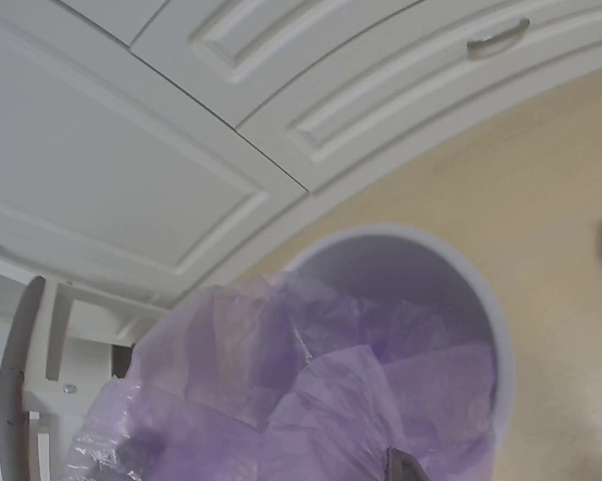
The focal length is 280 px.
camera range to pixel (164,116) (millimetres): 389
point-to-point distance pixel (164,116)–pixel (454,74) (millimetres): 422
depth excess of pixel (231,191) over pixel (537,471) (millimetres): 325
